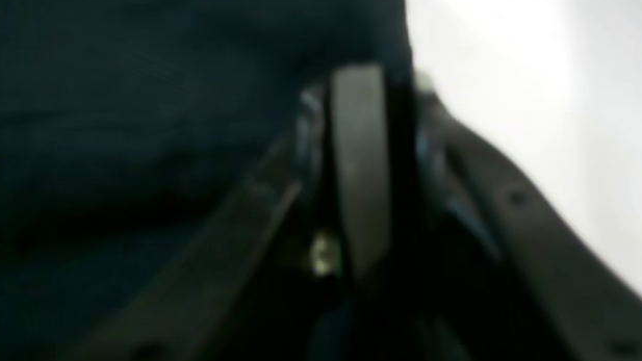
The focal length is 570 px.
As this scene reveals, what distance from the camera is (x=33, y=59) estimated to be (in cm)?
17.4

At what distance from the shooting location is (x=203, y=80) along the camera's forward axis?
168mm

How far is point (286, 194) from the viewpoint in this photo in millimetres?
89

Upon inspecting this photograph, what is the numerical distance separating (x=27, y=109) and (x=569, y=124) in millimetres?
161

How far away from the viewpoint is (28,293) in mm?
157

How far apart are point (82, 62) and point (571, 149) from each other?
5.90 inches

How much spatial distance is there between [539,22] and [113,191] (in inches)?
5.66

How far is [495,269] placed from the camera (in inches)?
2.87

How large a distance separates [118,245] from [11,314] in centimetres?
3.0

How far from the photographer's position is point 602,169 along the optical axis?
17.1 centimetres

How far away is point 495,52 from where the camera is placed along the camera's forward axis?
0.603 feet

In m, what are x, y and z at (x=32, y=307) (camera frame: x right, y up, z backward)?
(-0.072, -0.032, -0.156)

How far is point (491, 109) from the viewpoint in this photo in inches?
7.01

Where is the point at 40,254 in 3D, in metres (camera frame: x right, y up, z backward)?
(-0.072, -0.019, -0.159)

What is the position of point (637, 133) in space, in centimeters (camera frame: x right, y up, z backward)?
(10.3, 1.5, -17.3)

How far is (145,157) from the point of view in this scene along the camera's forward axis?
160 mm

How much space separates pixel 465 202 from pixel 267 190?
1.19 inches
